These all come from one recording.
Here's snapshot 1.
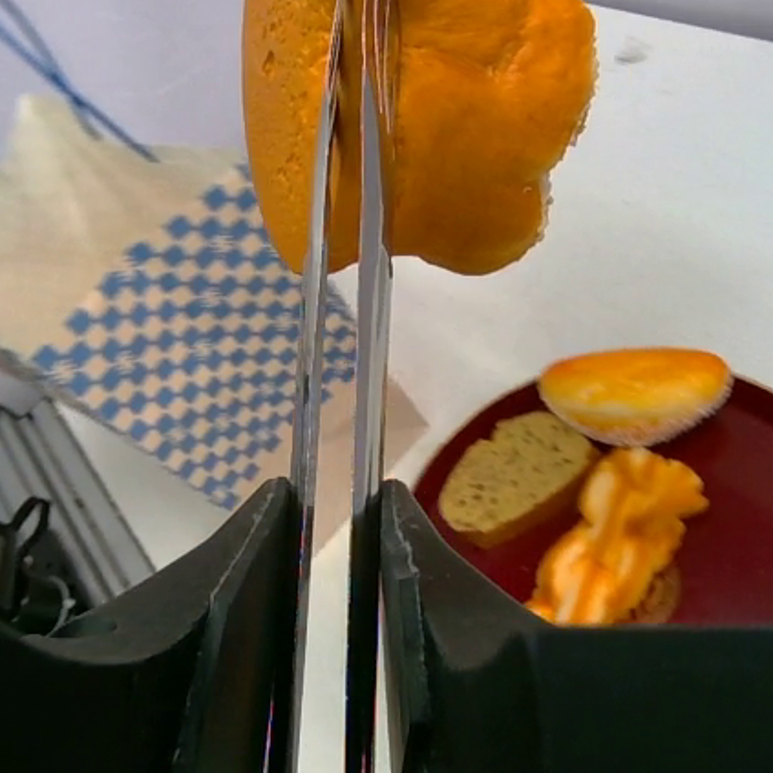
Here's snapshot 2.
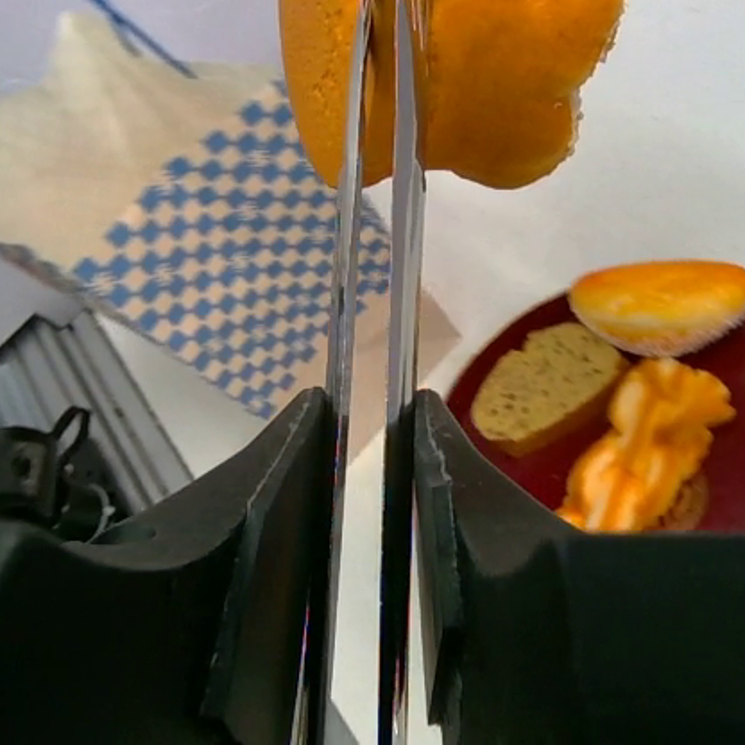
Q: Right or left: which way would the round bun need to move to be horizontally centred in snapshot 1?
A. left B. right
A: A
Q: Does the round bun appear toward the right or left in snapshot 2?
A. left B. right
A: B
